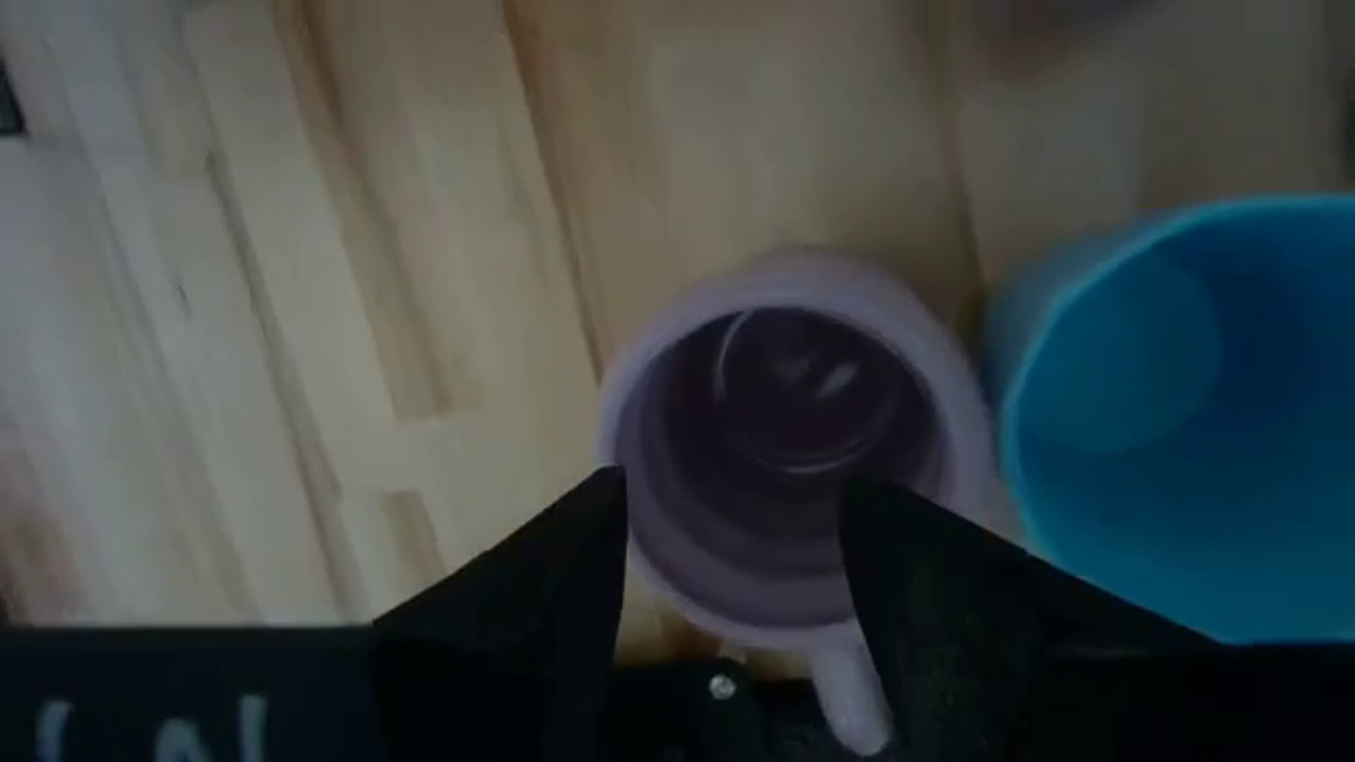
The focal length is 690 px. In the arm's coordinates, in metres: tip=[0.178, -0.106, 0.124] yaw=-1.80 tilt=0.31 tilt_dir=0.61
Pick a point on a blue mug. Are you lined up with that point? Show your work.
Blue mug: at (1173, 329)
Spot straight below the gripper: (803, 389)
Gap right in the image ≈ 0.114 m
Gap up in the image ≈ 0.021 m
Image right, in the arm's axes = (cos(yaw), sin(yaw)) = (cos(-1.80), sin(-1.80)) = (-0.227, -0.974)
Image up, in the arm's axes = (-sin(yaw), cos(yaw)) = (0.974, -0.227)
Move = gap right · image right + gap up · image up = 0.114 · (-0.227, -0.974) + 0.021 · (0.974, -0.227) = (-0.005, -0.116) m
New position = tip + move = (0.178, -0.106) + (-0.005, -0.116) = (0.173, -0.222) m
Length of the move = √((-0.005)² + (-0.116)²) = 0.116 m
Lined up (within 0.02 m)? 0.116 ≥ 0.02, so no
